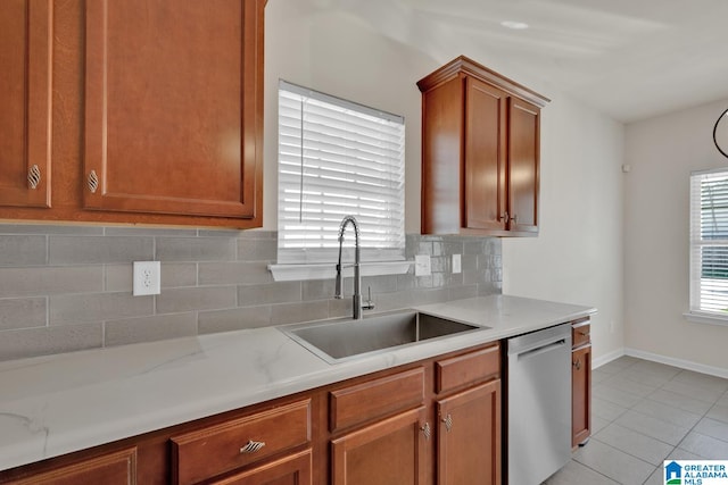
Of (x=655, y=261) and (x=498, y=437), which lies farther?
(x=655, y=261)

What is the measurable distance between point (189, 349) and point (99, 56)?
0.96 m

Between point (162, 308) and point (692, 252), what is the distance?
15.5 feet

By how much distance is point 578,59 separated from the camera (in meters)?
2.72

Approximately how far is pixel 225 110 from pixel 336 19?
1.02 metres

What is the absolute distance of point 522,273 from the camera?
2.84m

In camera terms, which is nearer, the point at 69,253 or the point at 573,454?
the point at 69,253

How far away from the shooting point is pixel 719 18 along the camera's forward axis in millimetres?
2203

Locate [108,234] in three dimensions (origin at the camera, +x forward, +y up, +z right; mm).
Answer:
(1277, 29, -927)

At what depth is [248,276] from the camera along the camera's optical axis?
1.56m

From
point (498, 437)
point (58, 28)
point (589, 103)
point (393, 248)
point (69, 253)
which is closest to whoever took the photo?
point (58, 28)

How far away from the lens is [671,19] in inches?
87.8

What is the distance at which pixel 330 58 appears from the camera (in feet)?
6.00

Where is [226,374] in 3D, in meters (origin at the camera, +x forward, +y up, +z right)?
(1.04, -0.39, -0.40)

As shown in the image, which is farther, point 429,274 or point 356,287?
point 429,274

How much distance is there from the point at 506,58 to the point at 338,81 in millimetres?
1615

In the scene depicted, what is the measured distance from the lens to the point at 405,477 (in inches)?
50.3

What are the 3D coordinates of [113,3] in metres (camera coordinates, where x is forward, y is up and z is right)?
(1.01, 0.69, -0.72)

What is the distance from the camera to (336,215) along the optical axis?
73.6 inches

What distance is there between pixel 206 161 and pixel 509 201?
5.77ft

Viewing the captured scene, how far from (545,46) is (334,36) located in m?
1.65

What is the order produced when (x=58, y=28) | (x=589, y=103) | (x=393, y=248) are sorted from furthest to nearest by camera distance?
(x=589, y=103), (x=393, y=248), (x=58, y=28)

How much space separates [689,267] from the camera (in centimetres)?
361
